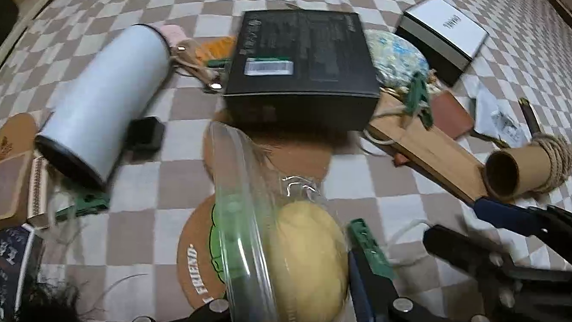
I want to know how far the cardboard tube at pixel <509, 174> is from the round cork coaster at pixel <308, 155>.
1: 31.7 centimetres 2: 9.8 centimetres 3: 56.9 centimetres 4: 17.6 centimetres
4
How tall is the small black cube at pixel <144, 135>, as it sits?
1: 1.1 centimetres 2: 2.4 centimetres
2
